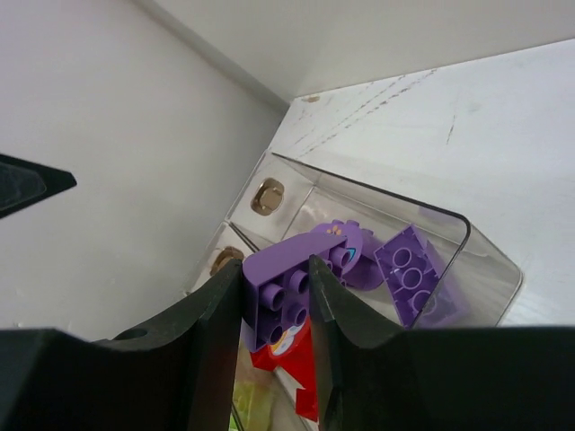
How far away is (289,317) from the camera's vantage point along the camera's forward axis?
0.144 metres

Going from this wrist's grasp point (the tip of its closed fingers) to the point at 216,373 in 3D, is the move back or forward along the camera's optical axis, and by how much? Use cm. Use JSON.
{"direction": "back", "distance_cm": 6.4}

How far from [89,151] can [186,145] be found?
0.134 metres

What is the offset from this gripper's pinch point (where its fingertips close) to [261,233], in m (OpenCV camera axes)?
(-0.027, -0.001, 0.265)

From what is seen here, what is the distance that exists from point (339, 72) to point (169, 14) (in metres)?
0.256

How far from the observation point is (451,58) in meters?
0.288

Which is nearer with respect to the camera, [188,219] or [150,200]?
[150,200]

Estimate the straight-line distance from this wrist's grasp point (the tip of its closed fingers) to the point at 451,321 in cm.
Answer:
9.5

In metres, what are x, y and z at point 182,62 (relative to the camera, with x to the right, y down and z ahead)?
(-0.158, -0.232, 0.524)

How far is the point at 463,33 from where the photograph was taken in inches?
10.19

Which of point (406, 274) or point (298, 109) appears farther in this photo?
point (298, 109)

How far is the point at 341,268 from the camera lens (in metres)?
0.167

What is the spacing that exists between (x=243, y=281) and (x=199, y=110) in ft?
1.567

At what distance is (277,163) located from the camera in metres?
0.465

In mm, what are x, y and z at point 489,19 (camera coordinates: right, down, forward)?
(135, -134, 237)

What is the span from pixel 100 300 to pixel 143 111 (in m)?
0.284

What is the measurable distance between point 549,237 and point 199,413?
189 mm

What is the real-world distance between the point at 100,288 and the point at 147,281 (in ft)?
0.219

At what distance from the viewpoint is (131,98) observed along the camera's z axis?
497 millimetres

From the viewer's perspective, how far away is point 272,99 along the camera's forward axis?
1.855 ft

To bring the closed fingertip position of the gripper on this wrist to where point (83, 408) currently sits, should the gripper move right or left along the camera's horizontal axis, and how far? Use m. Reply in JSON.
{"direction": "left", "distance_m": 0.017}

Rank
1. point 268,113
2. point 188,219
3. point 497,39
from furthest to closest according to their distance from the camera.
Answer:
point 268,113, point 188,219, point 497,39

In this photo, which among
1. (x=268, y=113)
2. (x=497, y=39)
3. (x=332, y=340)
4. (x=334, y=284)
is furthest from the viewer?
(x=268, y=113)

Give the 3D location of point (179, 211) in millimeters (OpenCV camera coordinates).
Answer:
(-174, -11, 561)

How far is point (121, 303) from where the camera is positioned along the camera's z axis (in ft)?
1.767

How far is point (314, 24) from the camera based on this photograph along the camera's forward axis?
1.096ft
